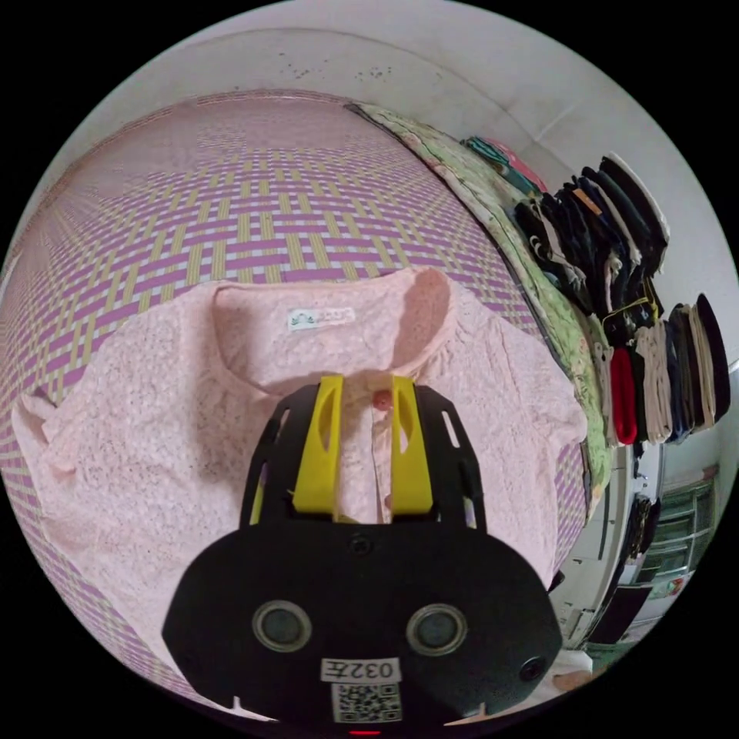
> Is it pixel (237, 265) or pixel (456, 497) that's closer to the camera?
pixel (456, 497)
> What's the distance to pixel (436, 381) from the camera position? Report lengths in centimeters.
19.0
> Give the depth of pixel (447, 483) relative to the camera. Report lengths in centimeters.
6.7
